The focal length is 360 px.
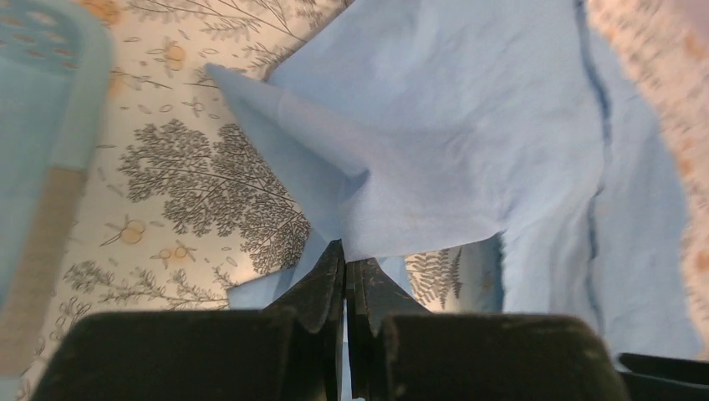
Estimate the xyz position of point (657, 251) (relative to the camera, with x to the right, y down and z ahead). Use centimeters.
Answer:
(43.1, 6.7, 50.8)

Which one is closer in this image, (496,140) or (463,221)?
(463,221)

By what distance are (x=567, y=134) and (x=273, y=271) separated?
363 mm

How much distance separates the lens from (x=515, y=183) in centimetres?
36.4

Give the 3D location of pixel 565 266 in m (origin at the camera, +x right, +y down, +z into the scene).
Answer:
(0.243, 0.072, 0.414)

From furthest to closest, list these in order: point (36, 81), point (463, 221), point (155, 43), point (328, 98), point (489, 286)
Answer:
point (489, 286) > point (463, 221) > point (328, 98) > point (155, 43) > point (36, 81)

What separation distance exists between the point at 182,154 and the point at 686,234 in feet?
2.366

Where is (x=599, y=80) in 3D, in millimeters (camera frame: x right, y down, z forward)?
(306, -156, 448)

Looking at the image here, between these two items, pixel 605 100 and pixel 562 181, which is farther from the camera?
pixel 605 100

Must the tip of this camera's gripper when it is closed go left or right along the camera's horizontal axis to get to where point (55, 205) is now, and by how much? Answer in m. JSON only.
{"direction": "left", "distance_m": 0.114}

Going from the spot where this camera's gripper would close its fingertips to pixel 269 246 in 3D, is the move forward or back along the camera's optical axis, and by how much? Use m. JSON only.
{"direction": "forward", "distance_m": 0.109}

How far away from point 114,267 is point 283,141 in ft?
0.427

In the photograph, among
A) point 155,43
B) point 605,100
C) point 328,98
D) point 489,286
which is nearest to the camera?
point 155,43

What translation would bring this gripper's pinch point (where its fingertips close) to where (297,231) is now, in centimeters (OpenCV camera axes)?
(-4.2, 0.2, 11.9)

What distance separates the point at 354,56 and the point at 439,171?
12.1cm

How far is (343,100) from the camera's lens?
0.936ft

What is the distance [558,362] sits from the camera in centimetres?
3.0

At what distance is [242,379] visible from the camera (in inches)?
1.15

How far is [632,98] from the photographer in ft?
1.594

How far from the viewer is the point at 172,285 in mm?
229

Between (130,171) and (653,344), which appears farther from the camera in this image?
(653,344)

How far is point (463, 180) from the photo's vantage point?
1.084 feet

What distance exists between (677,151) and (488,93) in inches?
16.48

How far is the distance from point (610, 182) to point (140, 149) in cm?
52.2

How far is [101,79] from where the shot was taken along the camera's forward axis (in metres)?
0.144

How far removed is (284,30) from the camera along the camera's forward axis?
26.7 centimetres

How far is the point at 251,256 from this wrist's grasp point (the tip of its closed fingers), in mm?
127
